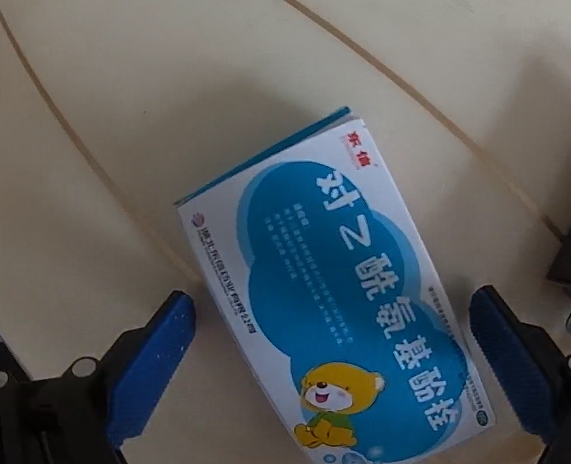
how far between the surface at <570, 208> and the surface at <464, 24>
A rough figure will do. Write numbers in words.

eight centimetres

The surface at <306, 403>: more than 4.5 centimetres from the lens or not? Yes or no?

yes

How much distance separates the camera from the surface at <464, 24>? A rough figure will do. Write numbers in words.

eleven centimetres

Work out how far the surface at <570, 232> is from the camera's viewpoint. A rough figure will do. Write numbers in words.

ten centimetres

Now find how far the surface at <397, 46> is from the surface at <306, 403>. A rough figure will do. Write numbers in words.

twelve centimetres

how far apart the surface at <570, 232> and the surface at <221, 389>
A rough figure will do. Write numbers in words.

fourteen centimetres

Distance of the surface at <570, 208> from the lens? A rough figure will do. Write numbers in words.

ten centimetres

How far does the camera sit from the surface at <67, 357>? A rough figure will do. Write numbers in words.

thirteen centimetres

